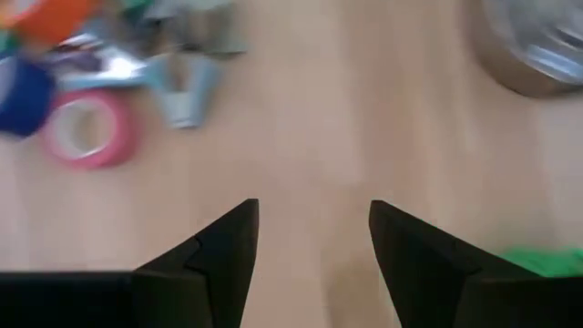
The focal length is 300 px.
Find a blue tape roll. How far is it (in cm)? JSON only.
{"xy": [27, 81], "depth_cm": 20.1}
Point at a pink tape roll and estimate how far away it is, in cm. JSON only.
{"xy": [76, 103], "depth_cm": 21.9}
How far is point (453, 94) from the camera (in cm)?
23.3
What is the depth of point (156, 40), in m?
0.230
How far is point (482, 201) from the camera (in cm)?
23.3
